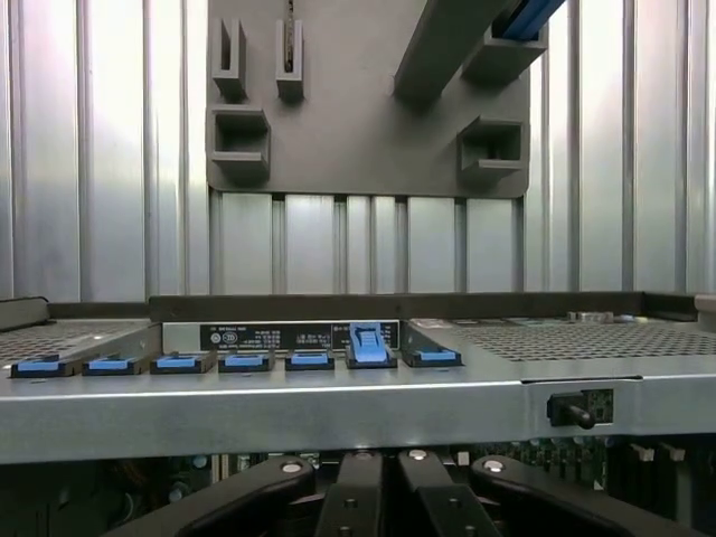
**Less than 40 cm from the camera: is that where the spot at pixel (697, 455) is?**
Yes

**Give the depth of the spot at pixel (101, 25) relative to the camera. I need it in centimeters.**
The camera is 27.5 cm from the spot at pixel (101, 25).

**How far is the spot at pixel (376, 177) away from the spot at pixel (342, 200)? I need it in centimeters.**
~2.6 cm

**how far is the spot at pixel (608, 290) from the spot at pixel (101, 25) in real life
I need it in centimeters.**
It's about 37.5 cm.

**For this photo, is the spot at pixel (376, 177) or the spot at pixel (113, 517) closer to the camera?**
I'd say the spot at pixel (113, 517).

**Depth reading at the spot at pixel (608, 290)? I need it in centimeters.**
30.0 cm or so.

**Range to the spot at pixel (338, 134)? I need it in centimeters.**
28.3 cm from the camera.

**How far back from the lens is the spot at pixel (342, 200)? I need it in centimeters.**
Close to 28.9 cm.

